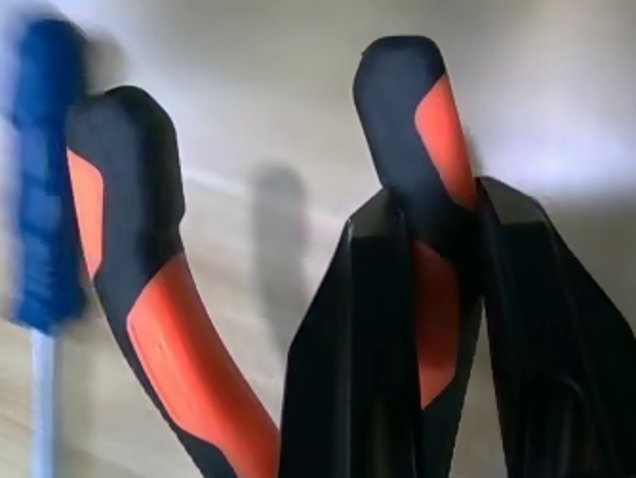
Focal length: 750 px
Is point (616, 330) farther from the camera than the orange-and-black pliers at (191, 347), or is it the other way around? the orange-and-black pliers at (191, 347)
